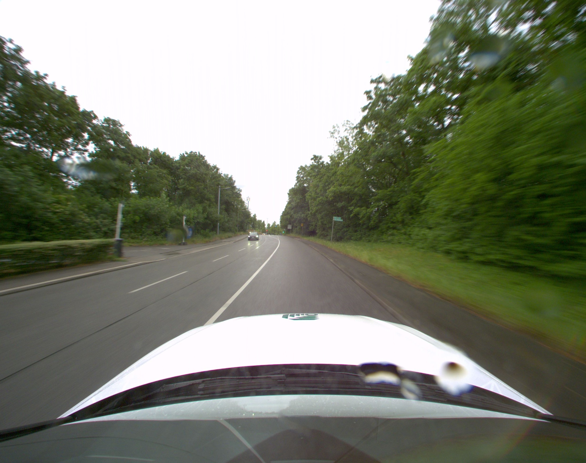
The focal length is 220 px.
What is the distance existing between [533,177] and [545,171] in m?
0.28

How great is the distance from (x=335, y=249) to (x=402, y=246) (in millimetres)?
4863

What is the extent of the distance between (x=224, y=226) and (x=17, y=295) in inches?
1691

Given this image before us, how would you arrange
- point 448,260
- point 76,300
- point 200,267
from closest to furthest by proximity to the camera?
point 76,300 < point 448,260 < point 200,267

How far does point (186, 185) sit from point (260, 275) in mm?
26003

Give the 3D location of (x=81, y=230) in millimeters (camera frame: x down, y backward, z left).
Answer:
(53, -17474, 17224)

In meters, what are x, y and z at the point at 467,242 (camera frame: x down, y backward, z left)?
(0.43, -8.00, -6.20)

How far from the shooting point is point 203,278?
7254 mm

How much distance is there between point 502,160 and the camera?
19.0 ft

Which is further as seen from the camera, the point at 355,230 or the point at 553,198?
the point at 355,230

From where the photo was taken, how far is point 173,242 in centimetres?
2325

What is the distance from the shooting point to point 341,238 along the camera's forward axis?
26318 millimetres

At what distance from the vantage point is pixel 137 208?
20.9 metres

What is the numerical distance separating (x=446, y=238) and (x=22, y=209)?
24.7 metres

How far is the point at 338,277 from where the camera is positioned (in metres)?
7.36

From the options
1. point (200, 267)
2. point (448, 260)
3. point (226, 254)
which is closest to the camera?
point (448, 260)

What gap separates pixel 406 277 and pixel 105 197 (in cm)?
3117

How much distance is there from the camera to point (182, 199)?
103 ft

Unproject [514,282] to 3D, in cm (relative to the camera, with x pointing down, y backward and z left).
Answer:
(130, -557, -554)

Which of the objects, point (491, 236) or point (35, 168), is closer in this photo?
point (491, 236)

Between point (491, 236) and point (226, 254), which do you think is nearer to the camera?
point (491, 236)

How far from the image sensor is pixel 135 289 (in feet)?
19.2

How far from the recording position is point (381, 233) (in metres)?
18.4
